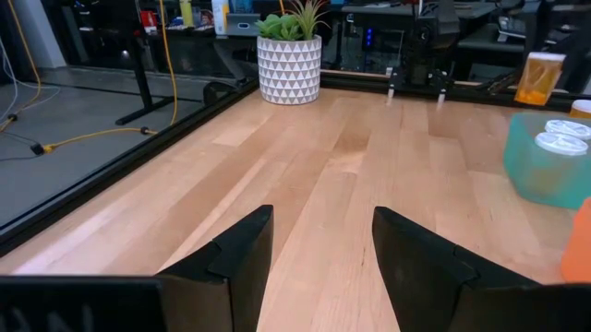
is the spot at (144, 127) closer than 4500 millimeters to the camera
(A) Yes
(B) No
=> A
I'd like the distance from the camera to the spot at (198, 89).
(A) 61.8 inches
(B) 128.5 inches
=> B
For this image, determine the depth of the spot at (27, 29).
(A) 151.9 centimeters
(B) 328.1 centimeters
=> B
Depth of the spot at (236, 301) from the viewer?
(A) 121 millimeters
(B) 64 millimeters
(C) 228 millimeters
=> B
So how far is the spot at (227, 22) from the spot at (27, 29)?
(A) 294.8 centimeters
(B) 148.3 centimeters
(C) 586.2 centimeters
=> A
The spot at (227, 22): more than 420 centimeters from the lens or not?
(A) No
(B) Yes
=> A
